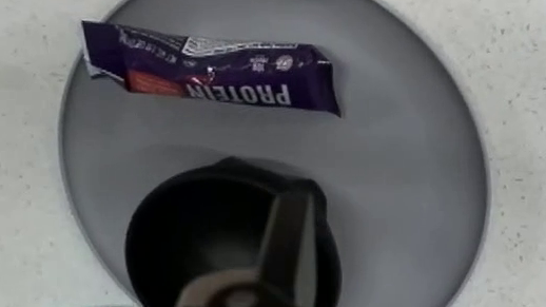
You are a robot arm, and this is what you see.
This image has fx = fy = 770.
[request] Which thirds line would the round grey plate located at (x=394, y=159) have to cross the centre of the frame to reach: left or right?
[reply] Left
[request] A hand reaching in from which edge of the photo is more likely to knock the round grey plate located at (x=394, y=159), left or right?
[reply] Right
